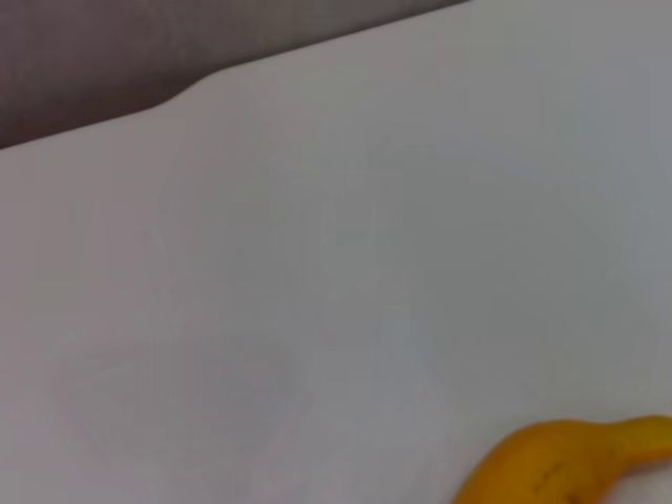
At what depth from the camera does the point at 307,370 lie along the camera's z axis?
28.2cm

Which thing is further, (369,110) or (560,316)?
(369,110)

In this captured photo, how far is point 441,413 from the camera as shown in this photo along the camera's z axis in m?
0.259

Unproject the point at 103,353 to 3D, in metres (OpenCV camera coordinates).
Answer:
(-0.116, 0.048, 0.311)

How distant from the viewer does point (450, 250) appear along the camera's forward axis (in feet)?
1.025

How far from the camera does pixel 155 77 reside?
464mm

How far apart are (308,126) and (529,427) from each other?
230mm

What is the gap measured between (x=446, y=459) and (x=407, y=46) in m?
0.288

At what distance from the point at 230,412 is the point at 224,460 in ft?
0.070

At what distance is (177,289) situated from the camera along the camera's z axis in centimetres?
32.8

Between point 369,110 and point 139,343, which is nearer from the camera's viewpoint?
point 139,343

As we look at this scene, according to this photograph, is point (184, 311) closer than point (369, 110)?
Yes

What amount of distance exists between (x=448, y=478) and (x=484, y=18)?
323mm

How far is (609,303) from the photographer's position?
0.909 ft

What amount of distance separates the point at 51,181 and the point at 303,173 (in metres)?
0.165

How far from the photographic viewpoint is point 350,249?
12.78 inches

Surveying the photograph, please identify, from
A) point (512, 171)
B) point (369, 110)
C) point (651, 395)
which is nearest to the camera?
point (651, 395)

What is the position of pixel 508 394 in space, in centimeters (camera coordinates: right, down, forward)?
(6.7, 5.7, 25.9)

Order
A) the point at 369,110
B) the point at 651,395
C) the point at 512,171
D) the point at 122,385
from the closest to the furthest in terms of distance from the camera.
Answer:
1. the point at 651,395
2. the point at 122,385
3. the point at 512,171
4. the point at 369,110

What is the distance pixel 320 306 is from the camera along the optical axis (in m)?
0.304

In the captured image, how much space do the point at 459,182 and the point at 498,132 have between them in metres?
0.044

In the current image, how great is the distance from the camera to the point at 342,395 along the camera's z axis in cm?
27.1

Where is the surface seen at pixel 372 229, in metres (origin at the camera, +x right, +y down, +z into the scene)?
(0.015, -0.013, 0.330)
